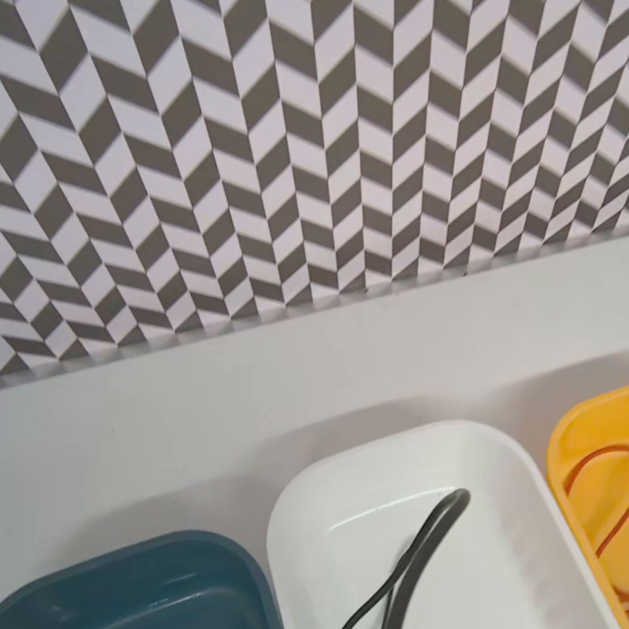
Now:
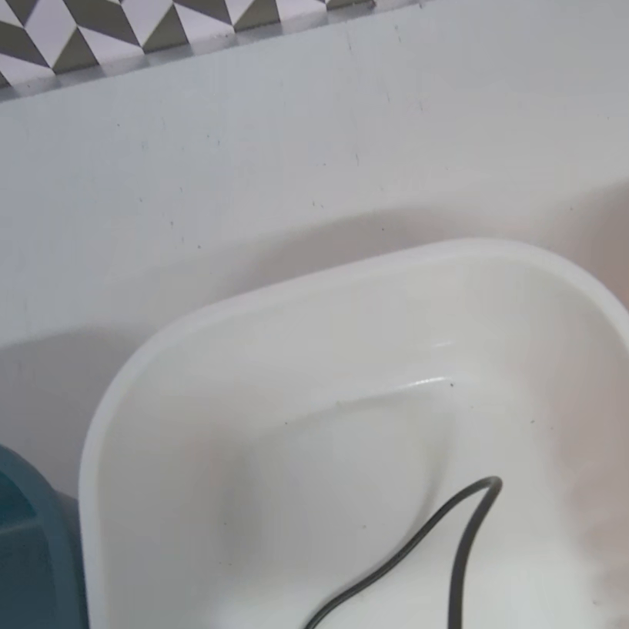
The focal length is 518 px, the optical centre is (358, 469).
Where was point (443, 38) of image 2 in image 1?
[403, 307]
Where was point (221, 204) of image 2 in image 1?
[287, 402]
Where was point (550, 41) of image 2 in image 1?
[462, 308]
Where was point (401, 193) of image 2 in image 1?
[392, 391]
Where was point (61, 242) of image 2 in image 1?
[190, 429]
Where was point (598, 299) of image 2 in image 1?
[505, 443]
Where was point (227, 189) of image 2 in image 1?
[290, 393]
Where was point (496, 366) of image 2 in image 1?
[460, 481]
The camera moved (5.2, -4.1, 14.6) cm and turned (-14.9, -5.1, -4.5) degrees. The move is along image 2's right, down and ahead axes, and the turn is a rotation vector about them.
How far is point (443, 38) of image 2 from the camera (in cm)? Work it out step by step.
Same point in image 1: (403, 307)
Lens distortion: small, but non-square pixels can throw off triangulation
Estimated depth ≈ 25.7 cm
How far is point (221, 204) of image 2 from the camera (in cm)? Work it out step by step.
Same point in image 1: (287, 402)
Lens distortion: small, but non-square pixels can throw off triangulation
Estimated depth ≈ 24.2 cm
